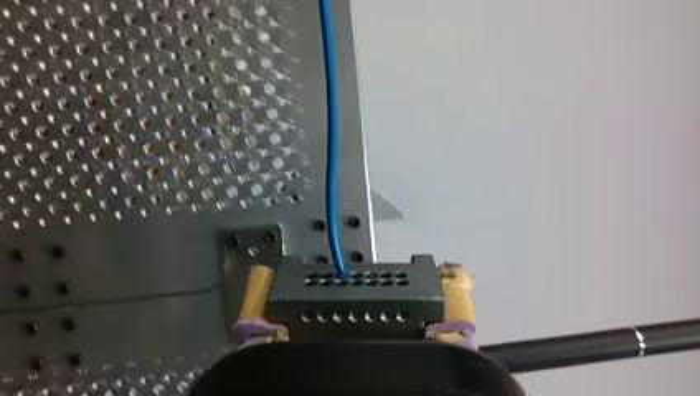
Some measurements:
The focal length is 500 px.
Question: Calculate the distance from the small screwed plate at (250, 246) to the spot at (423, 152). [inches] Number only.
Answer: 6.6

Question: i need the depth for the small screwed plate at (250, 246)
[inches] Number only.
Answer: 16.3

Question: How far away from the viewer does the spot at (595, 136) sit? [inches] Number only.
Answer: 17.5

